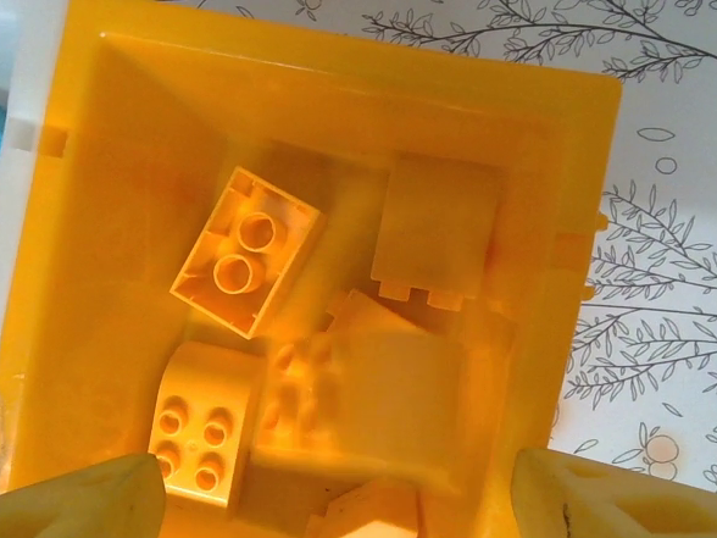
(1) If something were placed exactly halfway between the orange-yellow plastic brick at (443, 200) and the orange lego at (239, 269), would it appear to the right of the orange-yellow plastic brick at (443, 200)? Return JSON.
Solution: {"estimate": "no"}
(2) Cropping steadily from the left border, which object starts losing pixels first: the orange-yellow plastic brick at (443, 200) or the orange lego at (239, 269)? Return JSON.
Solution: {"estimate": "the orange lego"}
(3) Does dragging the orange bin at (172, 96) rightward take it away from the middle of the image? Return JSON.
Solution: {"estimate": "no"}
